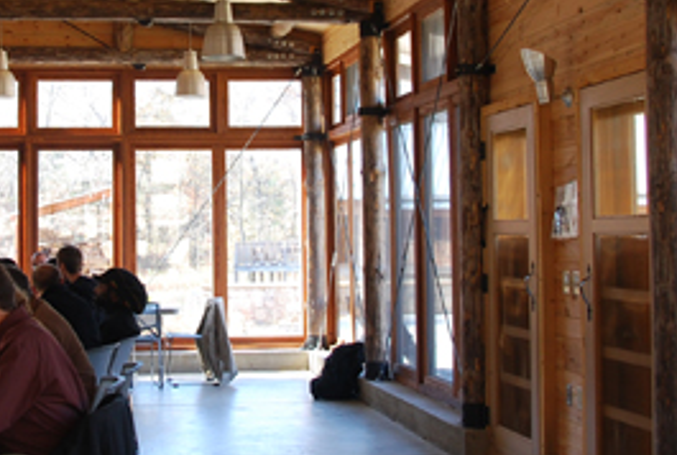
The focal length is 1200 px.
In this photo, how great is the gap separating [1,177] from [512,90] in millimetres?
7357

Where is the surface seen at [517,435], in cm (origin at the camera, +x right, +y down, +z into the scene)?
(108, 127, 765)

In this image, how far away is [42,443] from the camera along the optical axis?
14.1ft

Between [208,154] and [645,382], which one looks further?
[208,154]

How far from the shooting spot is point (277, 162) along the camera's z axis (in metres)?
13.8

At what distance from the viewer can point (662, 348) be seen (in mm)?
5453

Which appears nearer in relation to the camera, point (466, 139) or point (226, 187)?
point (466, 139)

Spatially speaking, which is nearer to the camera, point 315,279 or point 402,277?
point 402,277

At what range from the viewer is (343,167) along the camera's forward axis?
12610mm

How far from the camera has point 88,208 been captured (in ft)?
43.8

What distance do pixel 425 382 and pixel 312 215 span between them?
13.1 feet

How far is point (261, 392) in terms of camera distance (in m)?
11.3

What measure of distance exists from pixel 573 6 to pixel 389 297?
4457 mm

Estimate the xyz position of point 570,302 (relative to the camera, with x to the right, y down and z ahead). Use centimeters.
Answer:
(127, 41, 690)

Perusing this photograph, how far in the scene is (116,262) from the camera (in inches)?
527

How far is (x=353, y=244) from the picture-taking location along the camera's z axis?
12029mm

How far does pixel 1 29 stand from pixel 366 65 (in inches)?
182

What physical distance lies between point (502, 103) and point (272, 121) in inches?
245

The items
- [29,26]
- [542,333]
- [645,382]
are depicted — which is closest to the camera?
[645,382]

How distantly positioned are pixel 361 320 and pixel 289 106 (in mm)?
3327

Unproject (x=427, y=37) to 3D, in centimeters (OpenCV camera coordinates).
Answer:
(68, -148, 939)

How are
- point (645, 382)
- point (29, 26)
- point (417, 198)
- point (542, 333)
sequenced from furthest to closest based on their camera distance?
point (29, 26) → point (417, 198) → point (542, 333) → point (645, 382)

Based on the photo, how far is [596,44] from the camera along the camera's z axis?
640 centimetres
